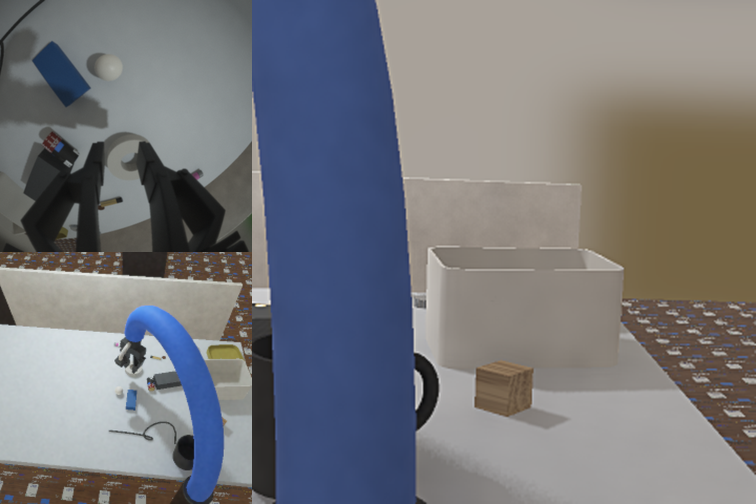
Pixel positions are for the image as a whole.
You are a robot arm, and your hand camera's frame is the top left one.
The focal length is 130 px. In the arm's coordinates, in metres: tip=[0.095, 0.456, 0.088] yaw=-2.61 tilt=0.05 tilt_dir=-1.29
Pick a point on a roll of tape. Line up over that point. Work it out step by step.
Roll of tape: pixel (119, 152)
Going straight down, the gripper lands at: (117, 128)
Error right in the image ≈ 0.003 m
Error up in the image ≈ -0.025 m
Image right, in the arm's axes = (cos(yaw), sin(yaw)) = (cos(-2.61), sin(-2.61)) = (-0.862, -0.507)
Image up, in the arm's axes = (-sin(yaw), cos(yaw)) = (0.507, -0.862)
Move = error right * image right + error up * image up = 0.003 * (-0.862, -0.507) + (-0.025) * (0.507, -0.862) = (-0.015, 0.020) m
Target = tip + move = (0.095, 0.456) + (-0.015, 0.020) = (0.080, 0.476) m
Distance to move = sqrt((-0.015)^2 + 0.020^2) = 0.025 m
Lined up before moving (within 0.02 m)? 0.025 >= 0.02, so no
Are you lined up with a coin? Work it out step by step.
Coin: pixel (101, 208)
Going straight down, the gripper lands at: (117, 128)
Error right in the image ≈ -0.030 m
Error up in the image ≈ -0.179 m
Image right, in the arm's axes = (cos(yaw), sin(yaw)) = (cos(-2.61), sin(-2.61)) = (-0.862, -0.507)
Image up, in the arm's axes = (-sin(yaw), cos(yaw)) = (0.507, -0.862)
Move = error right * image right + error up * image up = -0.030 * (-0.862, -0.507) + (-0.179) * (0.507, -0.862) = (-0.065, 0.170) m
Target = tip + move = (0.095, 0.456) + (-0.065, 0.170) = (0.030, 0.626) m
Distance to move = sqrt((-0.065)^2 + 0.170^2) = 0.182 m
Lined up (within 0.02 m)? 0.182 >= 0.02, so no
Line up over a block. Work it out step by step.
Block: pixel (60, 74)
Going straight down, the gripper lands at: (117, 128)
Error right in the image ≈ -0.065 m
Error up in the image ≈ 0.072 m
Image right, in the arm's axes = (cos(yaw), sin(yaw)) = (cos(-2.61), sin(-2.61)) = (-0.862, -0.507)
Image up, in the arm's axes = (-sin(yaw), cos(yaw)) = (0.507, -0.862)
Move = error right * image right + error up * image up = -0.065 * (-0.862, -0.507) + 0.072 * (0.507, -0.862) = (0.093, -0.029) m
Target = tip + move = (0.095, 0.456) + (0.093, -0.029) = (0.188, 0.427) m
Distance to move = sqrt(0.093^2 + (-0.029)^2) = 0.097 m
Lined up before moving (within 0.02 m)? 0.097 >= 0.02, so no
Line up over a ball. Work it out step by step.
Ball: pixel (108, 67)
Going straight down, the gripper lands at: (117, 128)
Error right in the image ≈ -0.011 m
Error up in the image ≈ 0.076 m
Image right, in the arm's axes = (cos(yaw), sin(yaw)) = (cos(-2.61), sin(-2.61)) = (-0.862, -0.507)
Image up, in the arm's axes = (-sin(yaw), cos(yaw)) = (0.507, -0.862)
Move = error right * image right + error up * image up = -0.011 * (-0.862, -0.507) + 0.076 * (0.507, -0.862) = (0.048, -0.060) m
Target = tip + move = (0.095, 0.456) + (0.048, -0.060) = (0.143, 0.396) m
Distance to move = sqrt(0.048^2 + (-0.060)^2) = 0.077 m
Lined up before moving (within 0.02 m)? 0.077 >= 0.02, so no
